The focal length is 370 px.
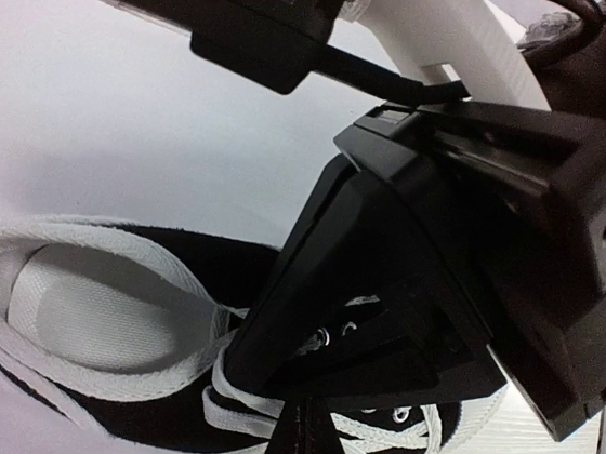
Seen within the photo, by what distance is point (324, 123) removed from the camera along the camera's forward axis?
0.226 metres

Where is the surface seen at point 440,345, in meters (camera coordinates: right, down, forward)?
(0.033, 0.028, 0.081)

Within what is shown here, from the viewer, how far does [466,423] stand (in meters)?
0.145

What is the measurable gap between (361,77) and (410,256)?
36 mm

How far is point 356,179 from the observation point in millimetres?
75

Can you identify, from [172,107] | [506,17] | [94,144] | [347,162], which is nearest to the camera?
[347,162]

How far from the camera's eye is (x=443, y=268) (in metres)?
0.067

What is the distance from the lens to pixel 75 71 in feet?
0.585

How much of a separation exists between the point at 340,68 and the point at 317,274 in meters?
0.040

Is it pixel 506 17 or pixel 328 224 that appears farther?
pixel 506 17

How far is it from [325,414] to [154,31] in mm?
237

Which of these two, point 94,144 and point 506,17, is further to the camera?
point 506,17

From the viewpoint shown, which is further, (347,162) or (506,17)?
(506,17)

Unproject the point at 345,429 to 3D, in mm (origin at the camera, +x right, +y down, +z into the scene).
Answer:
(16, 75, 122)

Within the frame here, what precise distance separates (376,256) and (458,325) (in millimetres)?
26

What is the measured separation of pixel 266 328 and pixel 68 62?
20.6 cm

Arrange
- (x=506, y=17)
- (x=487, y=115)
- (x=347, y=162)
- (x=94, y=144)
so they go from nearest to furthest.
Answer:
(x=487, y=115), (x=347, y=162), (x=94, y=144), (x=506, y=17)

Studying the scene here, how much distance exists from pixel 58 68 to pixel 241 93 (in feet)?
0.383

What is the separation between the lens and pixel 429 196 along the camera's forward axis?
0.062 metres

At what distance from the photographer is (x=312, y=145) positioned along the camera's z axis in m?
0.216

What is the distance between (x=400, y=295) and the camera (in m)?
0.076

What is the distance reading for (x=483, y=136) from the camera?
6.2cm

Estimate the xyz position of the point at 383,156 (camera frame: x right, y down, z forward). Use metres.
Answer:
(0.017, -0.015, 0.076)
